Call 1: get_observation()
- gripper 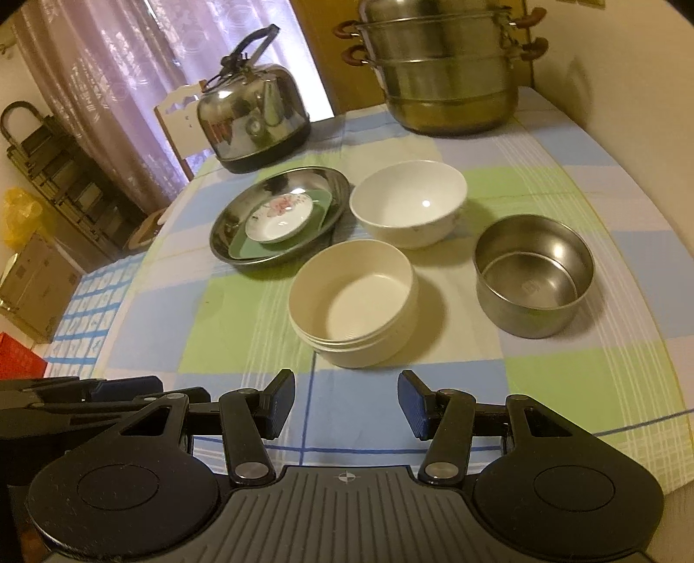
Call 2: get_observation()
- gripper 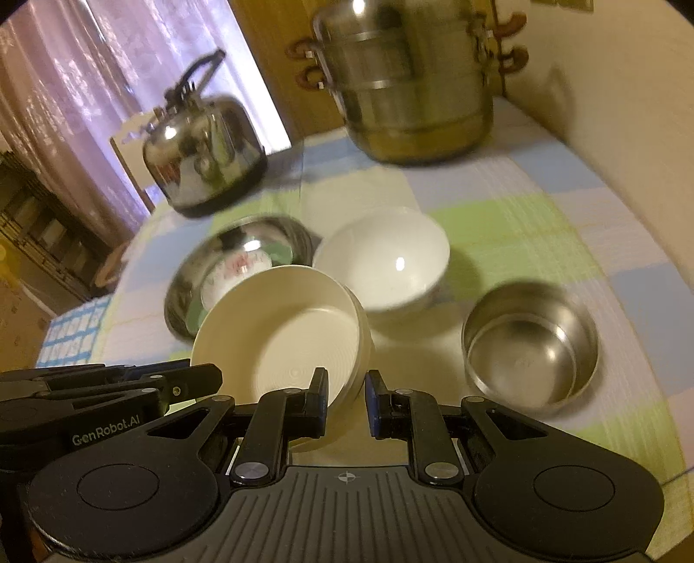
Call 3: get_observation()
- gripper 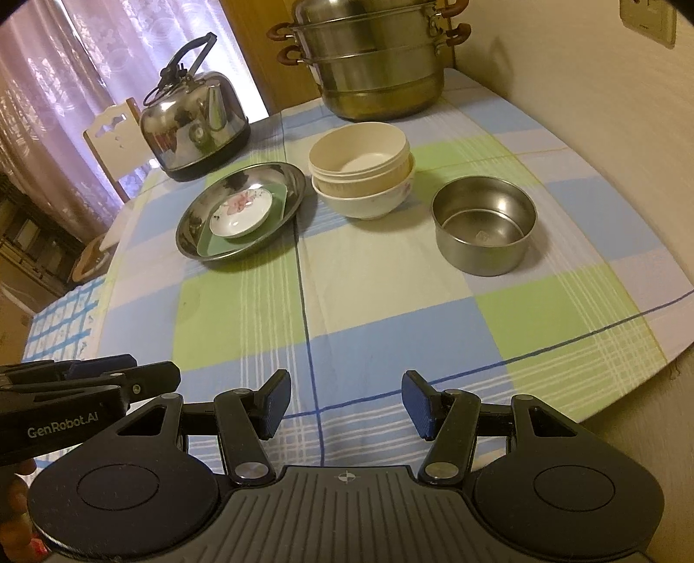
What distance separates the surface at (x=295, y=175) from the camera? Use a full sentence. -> The distance from the camera to the surface at (x=295, y=175) is 45.3 centimeters.
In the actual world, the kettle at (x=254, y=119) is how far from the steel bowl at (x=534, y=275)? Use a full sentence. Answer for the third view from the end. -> The straight-line distance between the kettle at (x=254, y=119) and the steel bowl at (x=534, y=275) is 54.3 centimeters.
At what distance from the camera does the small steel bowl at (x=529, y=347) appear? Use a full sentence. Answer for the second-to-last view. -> The image puts the small steel bowl at (x=529, y=347) at a depth of 25.1 centimeters.
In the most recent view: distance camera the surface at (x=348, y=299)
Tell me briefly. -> The camera depth at the surface at (x=348, y=299) is 33.9 centimeters.
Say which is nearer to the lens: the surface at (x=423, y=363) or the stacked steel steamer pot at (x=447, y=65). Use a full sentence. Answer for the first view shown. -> Comparing the surface at (x=423, y=363) with the stacked steel steamer pot at (x=447, y=65), the nearer to the camera is the surface at (x=423, y=363).
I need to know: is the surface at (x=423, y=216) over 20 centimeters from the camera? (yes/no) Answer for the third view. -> Yes
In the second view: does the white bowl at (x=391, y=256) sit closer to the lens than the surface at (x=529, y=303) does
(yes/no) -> No
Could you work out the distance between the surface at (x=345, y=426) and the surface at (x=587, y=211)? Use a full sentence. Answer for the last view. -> Measured in 3D, the distance from the surface at (x=345, y=426) to the surface at (x=587, y=211) is 38.7 centimeters.
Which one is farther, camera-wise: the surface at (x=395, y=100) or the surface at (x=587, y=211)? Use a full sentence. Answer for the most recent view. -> From the camera's viewpoint, the farther of the surface at (x=395, y=100) and the surface at (x=587, y=211) is the surface at (x=395, y=100).
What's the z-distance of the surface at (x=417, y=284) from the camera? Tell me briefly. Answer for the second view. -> The depth of the surface at (x=417, y=284) is 29.6 centimeters.
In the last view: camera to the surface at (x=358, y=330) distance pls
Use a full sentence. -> The distance from the camera to the surface at (x=358, y=330) is 31.5 centimeters.
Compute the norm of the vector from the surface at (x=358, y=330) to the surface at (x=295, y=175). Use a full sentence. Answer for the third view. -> The Euclidean distance from the surface at (x=358, y=330) to the surface at (x=295, y=175) measures 27.0 centimeters.
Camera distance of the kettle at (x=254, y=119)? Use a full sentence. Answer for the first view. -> The range from the camera to the kettle at (x=254, y=119) is 53.3 centimeters.
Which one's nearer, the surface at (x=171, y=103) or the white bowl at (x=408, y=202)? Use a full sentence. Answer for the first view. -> Comparing how far the surface at (x=171, y=103) and the white bowl at (x=408, y=202) are from the camera, the nearer is the white bowl at (x=408, y=202).
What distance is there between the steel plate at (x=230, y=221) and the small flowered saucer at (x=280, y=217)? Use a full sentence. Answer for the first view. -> The distance separating the steel plate at (x=230, y=221) and the small flowered saucer at (x=280, y=217) is roughly 8.0 centimeters.
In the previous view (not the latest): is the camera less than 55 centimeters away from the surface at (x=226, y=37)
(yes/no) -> No
